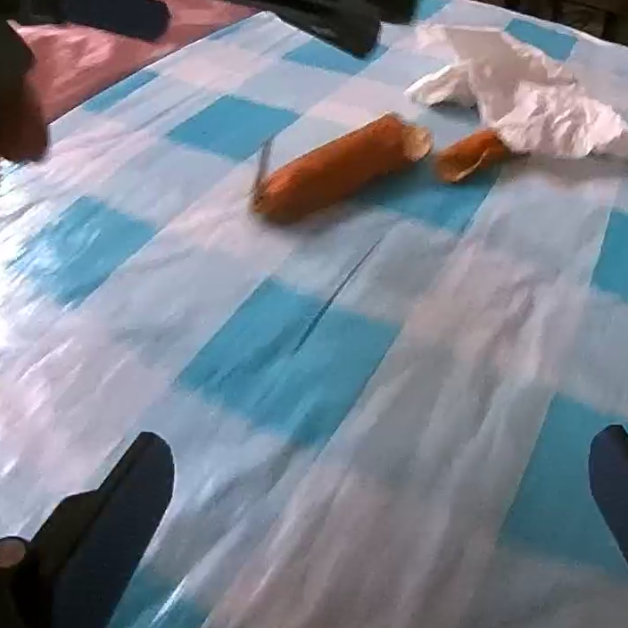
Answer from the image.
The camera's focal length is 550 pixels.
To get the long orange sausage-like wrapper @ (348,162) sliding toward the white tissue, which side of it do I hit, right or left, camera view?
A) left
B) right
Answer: A) left
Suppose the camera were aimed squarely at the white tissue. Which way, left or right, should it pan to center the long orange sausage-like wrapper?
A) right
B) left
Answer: B) left
